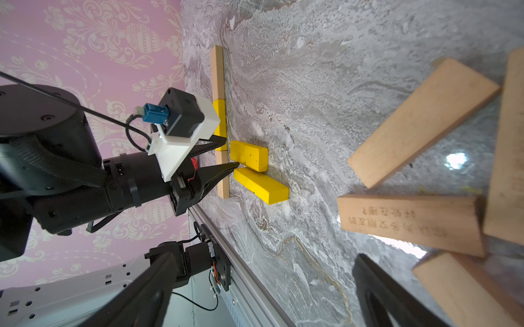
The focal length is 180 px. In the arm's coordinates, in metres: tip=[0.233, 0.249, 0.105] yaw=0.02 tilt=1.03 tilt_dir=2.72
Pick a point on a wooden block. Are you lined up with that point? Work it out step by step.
Wooden block: at (455, 91)
Going straight down, the gripper lands at: (352, 227)
Gap right in the picture ≈ 0.050 m
Gap up in the picture ≈ 0.083 m
Picture right, in the arm's axes = (cos(yaw), sin(yaw)) = (cos(0.02), sin(0.02)) = (1.000, 0.020)
Picture up, in the arm's axes = (-sin(yaw), cos(yaw)) = (-0.020, 1.000)
Move = gap right * picture right + gap up * picture up = 0.050 * (1.000, 0.020) + 0.083 * (-0.020, 1.000) = (0.048, 0.084) m
Goal = tip + move = (0.233, 0.249) + (0.048, 0.084) = (0.281, 0.333) m
Length of the move = sqrt(0.048^2 + 0.084^2) = 0.097 m
Lined up (within 0.02 m)? 0.097 >= 0.02, so no
